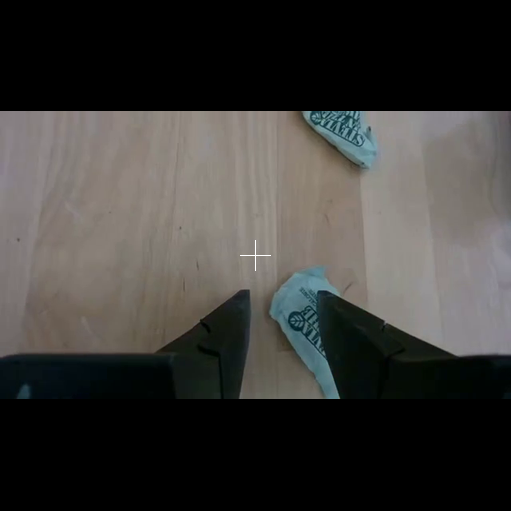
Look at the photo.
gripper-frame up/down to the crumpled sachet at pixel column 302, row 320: 10 millimetres down
